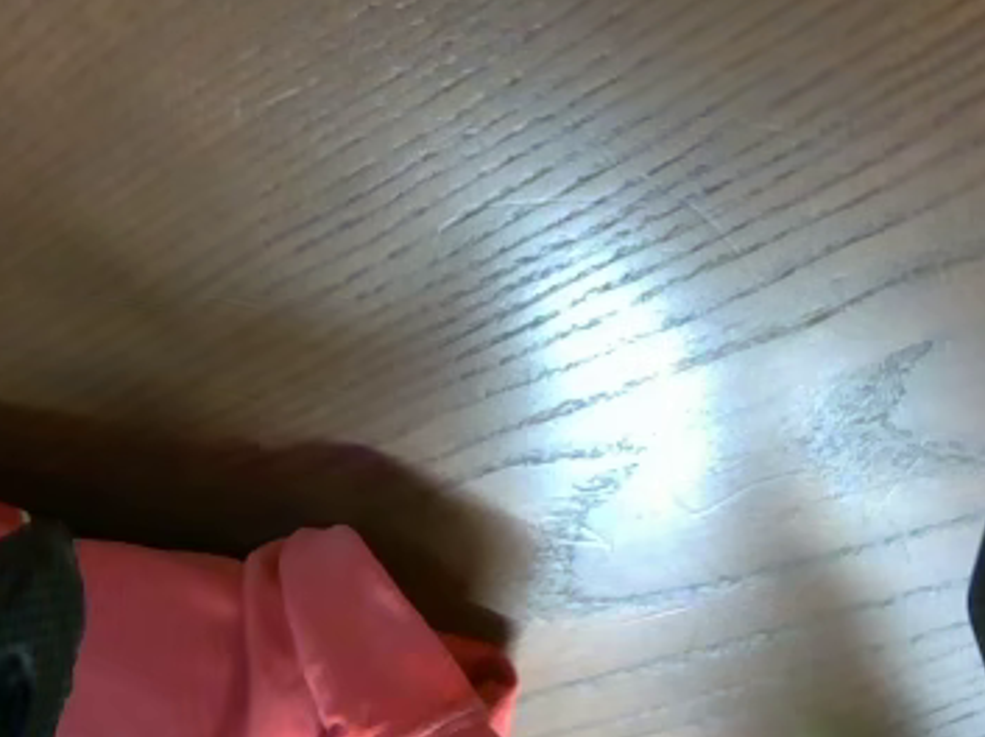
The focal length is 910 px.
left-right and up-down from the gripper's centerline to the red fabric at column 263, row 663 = 6 cm left, 11 cm down.
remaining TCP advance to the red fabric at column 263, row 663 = 8 cm.
